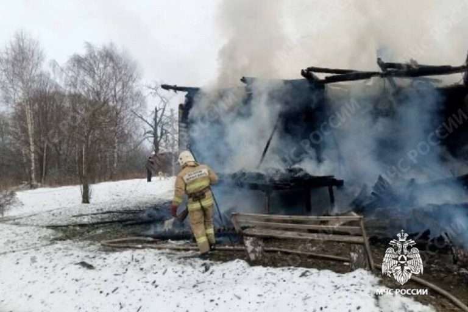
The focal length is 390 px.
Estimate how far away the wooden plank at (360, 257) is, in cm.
498.8
